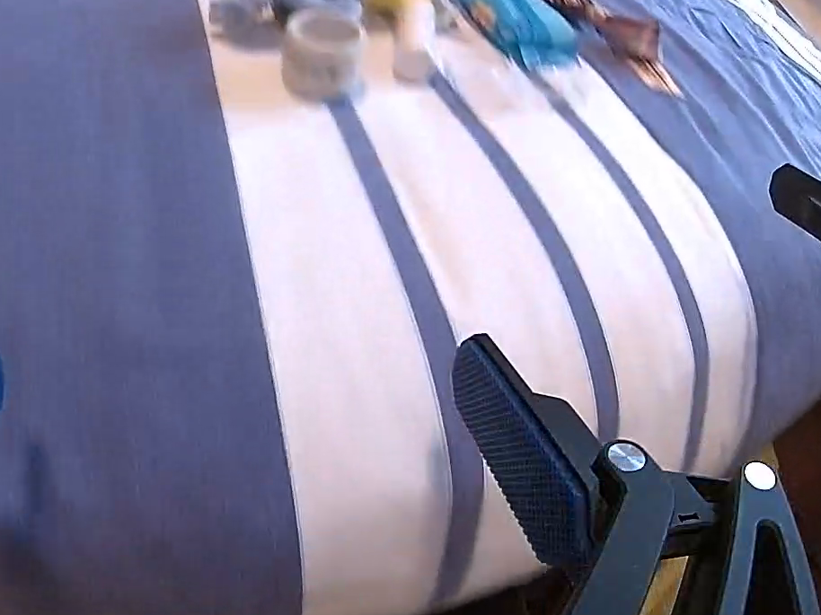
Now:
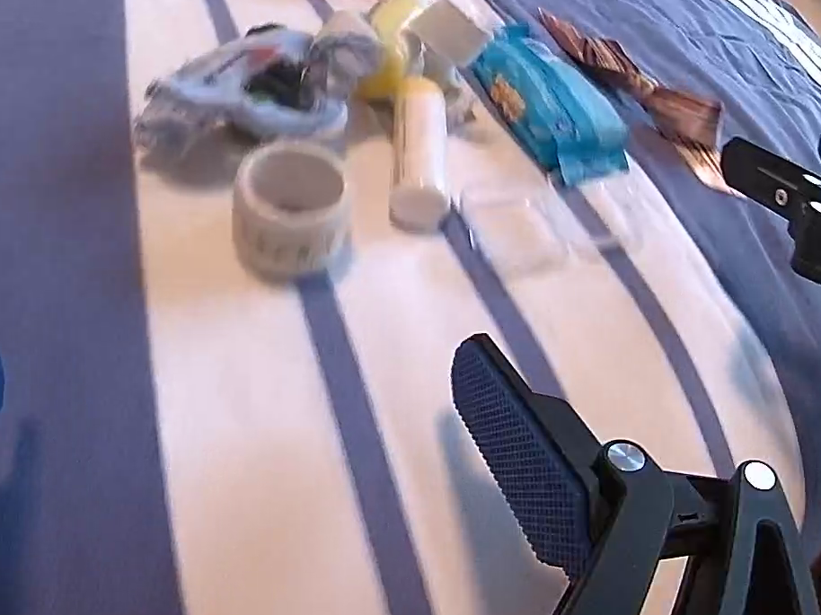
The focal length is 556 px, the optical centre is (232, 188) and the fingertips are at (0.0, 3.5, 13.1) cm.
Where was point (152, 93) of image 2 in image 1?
out of view
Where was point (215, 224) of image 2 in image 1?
[268, 69]
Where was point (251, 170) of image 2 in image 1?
[296, 21]
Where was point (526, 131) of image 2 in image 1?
[497, 35]
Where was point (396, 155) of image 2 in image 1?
[397, 41]
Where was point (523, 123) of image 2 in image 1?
[494, 29]
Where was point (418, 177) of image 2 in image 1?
[412, 45]
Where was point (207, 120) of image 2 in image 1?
[262, 7]
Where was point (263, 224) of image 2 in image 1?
[305, 51]
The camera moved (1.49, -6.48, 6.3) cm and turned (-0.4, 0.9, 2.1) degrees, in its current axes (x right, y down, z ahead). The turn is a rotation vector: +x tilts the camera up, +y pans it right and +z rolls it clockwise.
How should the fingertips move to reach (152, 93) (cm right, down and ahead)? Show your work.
Same point in image 1: out of view, so can't triangulate
Estimated depth ~ 17.0 cm
Right of the camera = (x - centre x) * depth / focal length = (152 - 232) * 17.0 / 556 = -2.4 cm
Down from the camera = (y - centre y) * depth / focal length = (93 - 188) * 17.0 / 556 = -2.9 cm
Offset = (right, down, depth) - fingertips = (-2.4, -2.9, 17.0) - (0.0, 3.5, 13.1) = (-2.4, -6.4, 3.9) cm
Is that point where the fingertips would close? no
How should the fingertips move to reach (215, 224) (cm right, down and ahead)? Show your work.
Same point in image 1: (268, 69)
Lens distortion: small
Corrected for the turn = (268, 69) rotated by (0.4, -0.9, -2.1) degrees = (255, 64)
Parallax in y = 64 - 224 = -160 px
Pixels from centre = 64 - 188 = -124 px
Depth = (focal length * move down - pixels from centre * move ahead) / parallax = (556 * (-6.48) - (-124) * 6.3) / (-160) = (-3602.88 - (-781.2)) / (-160) = -2821.68 / (-160) = 17.6 cm
Right of the camera = (x - centre x) * depth / focal length = (215 - 232) * 17.6 / 556 = -0.5 cm
Down from the camera = (y - centre y) * depth / focal length = (224 - 188) * 17.6 / 556 = 1.1 cm
Offset = (right, down, depth) - fingertips = (-0.5, 1.1, 17.6) - (0.0, 3.5, 13.1) = (-0.5, -2.4, 4.5) cm
Is that point where the fingertips would close? no
